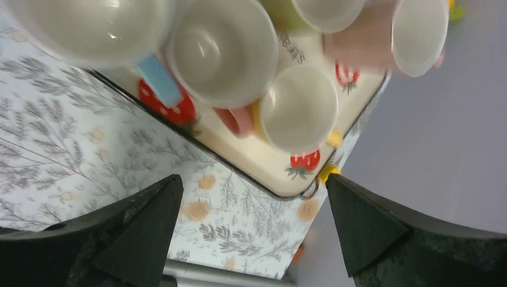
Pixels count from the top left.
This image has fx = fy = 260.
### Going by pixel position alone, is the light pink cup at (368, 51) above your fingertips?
Yes.

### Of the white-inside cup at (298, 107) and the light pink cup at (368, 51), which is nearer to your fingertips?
Closest is the white-inside cup.

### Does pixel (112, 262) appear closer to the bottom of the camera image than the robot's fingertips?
Yes.

